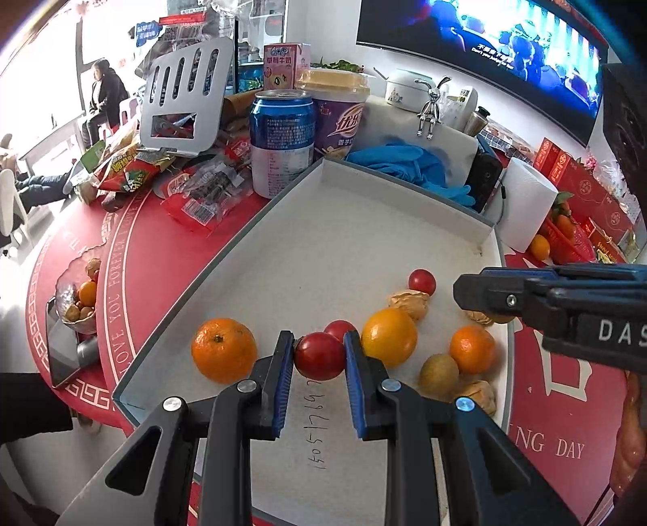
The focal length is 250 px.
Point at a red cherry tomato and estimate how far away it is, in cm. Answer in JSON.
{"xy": [319, 356], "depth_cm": 10.6}
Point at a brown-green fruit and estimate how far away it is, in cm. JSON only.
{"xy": [438, 372], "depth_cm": 12.6}
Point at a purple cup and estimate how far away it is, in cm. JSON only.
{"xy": [339, 117], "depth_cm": 21.6}
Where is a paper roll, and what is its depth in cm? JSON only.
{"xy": [525, 211], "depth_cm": 21.2}
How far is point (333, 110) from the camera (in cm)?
20.9
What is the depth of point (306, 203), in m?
0.243
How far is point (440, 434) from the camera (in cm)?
6.2
